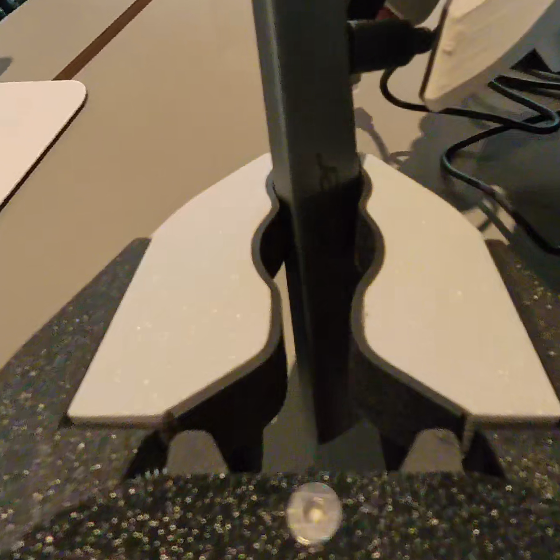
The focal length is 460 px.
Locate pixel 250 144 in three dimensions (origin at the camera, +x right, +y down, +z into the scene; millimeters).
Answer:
(-16, -80, 260)

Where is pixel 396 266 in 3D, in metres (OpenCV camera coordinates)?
(0.022, -0.003, 0.085)

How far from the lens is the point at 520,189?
0.637 ft

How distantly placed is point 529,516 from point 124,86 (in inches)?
13.95

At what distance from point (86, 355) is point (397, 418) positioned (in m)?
0.048

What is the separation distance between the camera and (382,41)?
0.101 meters

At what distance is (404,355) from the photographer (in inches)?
2.82

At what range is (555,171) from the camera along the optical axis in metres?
0.193

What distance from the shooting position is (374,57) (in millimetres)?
102

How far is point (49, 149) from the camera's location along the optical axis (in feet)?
1.029

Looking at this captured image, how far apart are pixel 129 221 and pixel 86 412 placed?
0.201m

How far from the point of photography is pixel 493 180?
0.657ft

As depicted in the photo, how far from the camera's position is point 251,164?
0.378 feet

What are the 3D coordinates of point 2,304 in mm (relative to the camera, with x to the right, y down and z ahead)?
(-138, 8, 252)

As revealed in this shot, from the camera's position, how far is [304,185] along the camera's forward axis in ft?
0.326
